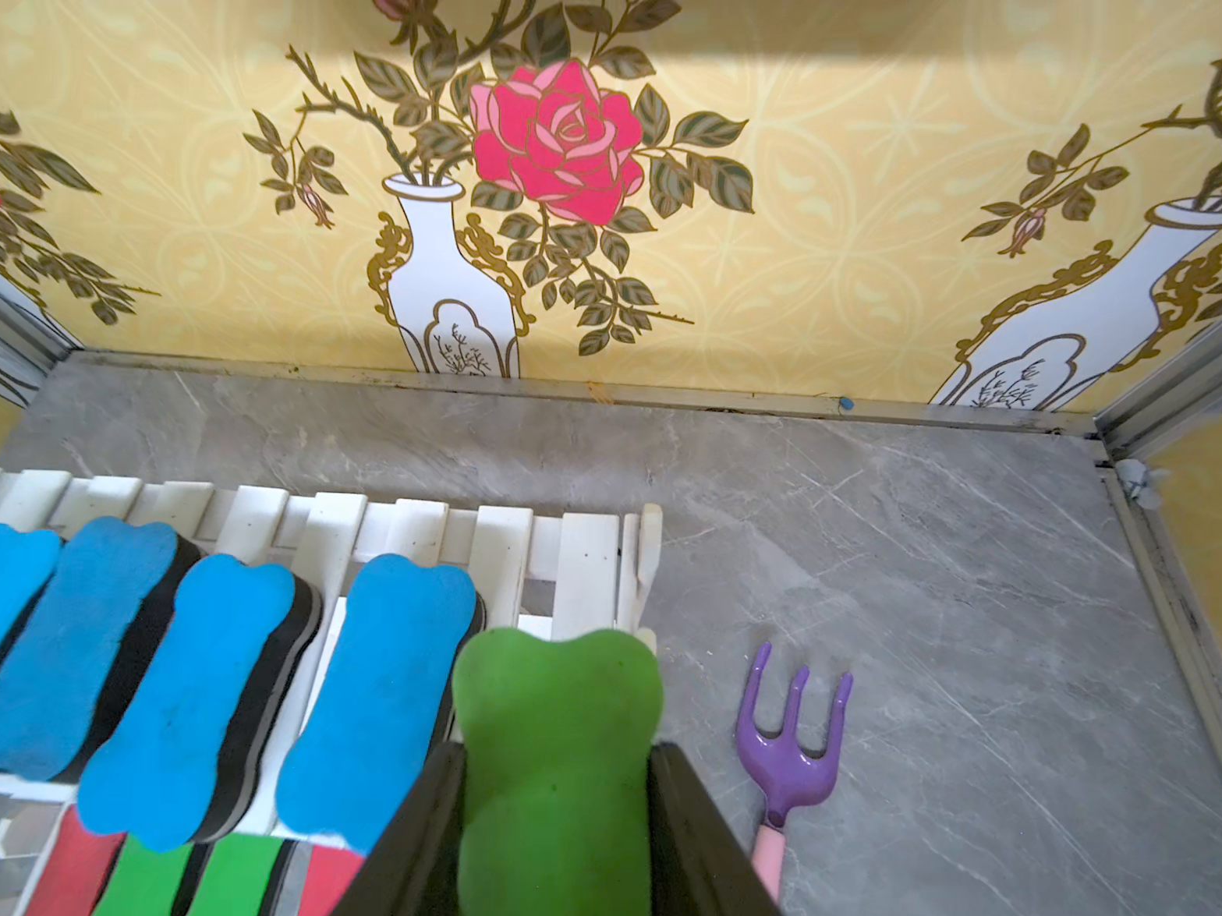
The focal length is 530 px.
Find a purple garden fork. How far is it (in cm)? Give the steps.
Position in the image: (795, 777)
Endpoints: (744, 767), (835, 782)
Span in pixels = √((835 − 744)² + (782 − 767)²) = 92 px
Physical span ≈ 6.4 cm
Distance = focal length × physical span ÷ span in pixels = 530 × 6.4 ÷ 92 = 36.9 cm
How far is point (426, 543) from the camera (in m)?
0.188
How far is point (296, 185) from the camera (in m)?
0.434
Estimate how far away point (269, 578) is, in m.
0.166
